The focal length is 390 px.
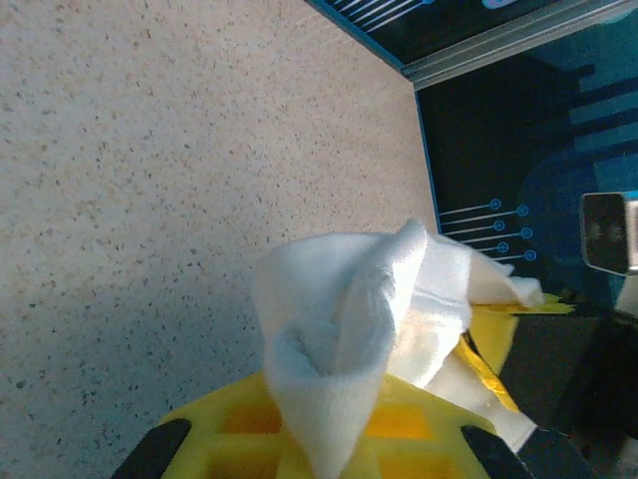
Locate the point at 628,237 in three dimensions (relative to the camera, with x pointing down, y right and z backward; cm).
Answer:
(-0.1, 15.0, -18.7)

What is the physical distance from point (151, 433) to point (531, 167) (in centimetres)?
68.0

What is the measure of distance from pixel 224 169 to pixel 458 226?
513 millimetres

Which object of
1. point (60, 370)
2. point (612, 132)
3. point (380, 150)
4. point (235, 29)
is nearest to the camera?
point (60, 370)

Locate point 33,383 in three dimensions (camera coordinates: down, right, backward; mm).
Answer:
(63, -125, -168)

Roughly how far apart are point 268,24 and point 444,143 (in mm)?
434

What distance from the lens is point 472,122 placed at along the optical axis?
661mm

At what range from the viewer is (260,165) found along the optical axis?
0.312 m

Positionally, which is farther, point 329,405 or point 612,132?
point 612,132

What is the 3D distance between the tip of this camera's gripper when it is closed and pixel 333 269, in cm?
2.7

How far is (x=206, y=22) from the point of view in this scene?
0.286 meters

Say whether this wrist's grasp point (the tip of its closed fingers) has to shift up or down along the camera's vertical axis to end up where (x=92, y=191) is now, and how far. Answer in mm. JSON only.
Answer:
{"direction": "up", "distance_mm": 59}

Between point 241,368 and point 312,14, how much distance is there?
1.211ft

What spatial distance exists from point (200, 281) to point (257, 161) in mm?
112

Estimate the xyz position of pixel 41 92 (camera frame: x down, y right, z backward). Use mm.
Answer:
(-71, -135, -187)

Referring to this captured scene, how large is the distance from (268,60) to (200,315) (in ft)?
0.755

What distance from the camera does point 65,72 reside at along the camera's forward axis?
0.198 metres

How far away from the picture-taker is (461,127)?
2.203ft

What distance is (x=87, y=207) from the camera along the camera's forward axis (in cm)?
19.7

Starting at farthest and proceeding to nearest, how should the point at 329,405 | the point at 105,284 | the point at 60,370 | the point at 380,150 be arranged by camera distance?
the point at 380,150 > the point at 105,284 > the point at 60,370 > the point at 329,405

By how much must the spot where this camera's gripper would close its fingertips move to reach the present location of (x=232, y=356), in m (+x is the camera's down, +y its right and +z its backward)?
(0.045, -0.059, -0.166)

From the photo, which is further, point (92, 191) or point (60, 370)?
point (92, 191)

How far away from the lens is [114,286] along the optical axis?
20.2cm

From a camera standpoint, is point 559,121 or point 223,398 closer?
point 223,398

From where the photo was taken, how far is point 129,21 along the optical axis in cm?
23.3

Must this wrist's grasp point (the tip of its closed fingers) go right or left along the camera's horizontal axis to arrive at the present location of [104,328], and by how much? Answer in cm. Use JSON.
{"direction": "left", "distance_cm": 11.0}

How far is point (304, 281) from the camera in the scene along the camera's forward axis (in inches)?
3.51
